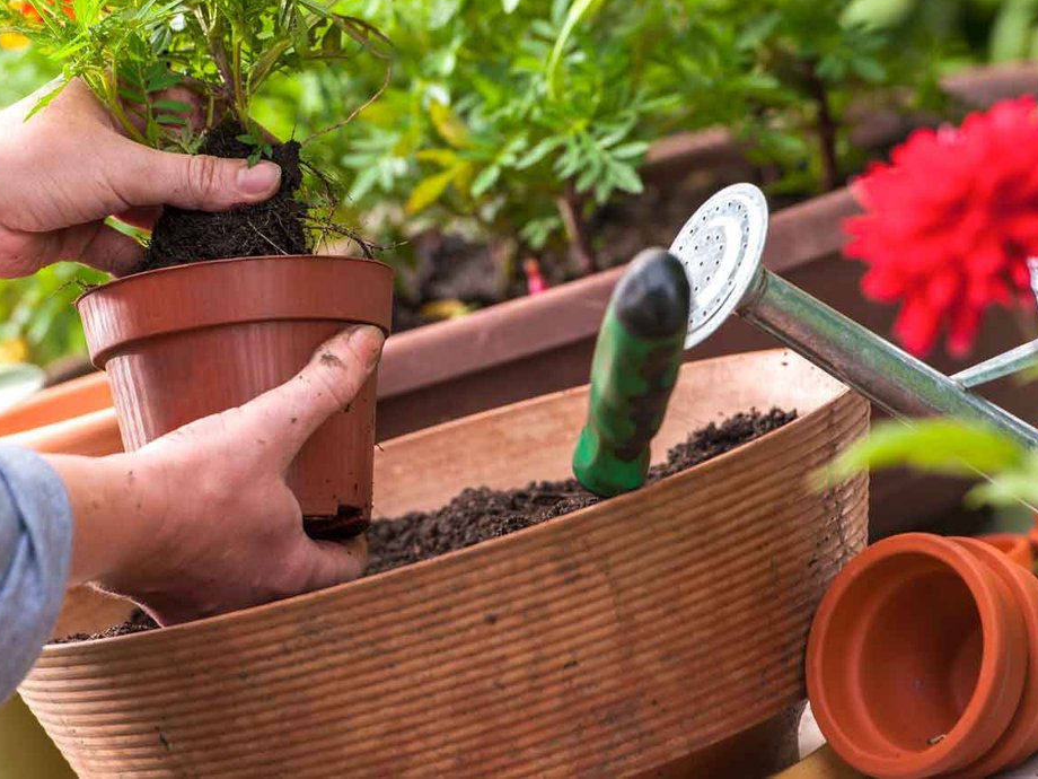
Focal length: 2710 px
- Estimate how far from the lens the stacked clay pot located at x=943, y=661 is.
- 1.122m
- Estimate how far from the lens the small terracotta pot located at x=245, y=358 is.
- 1.159m
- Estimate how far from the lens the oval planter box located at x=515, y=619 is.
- 1.036m
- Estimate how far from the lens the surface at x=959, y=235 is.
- 0.832m
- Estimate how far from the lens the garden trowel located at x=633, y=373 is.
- 0.971m
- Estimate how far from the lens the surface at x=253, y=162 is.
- 1.206m
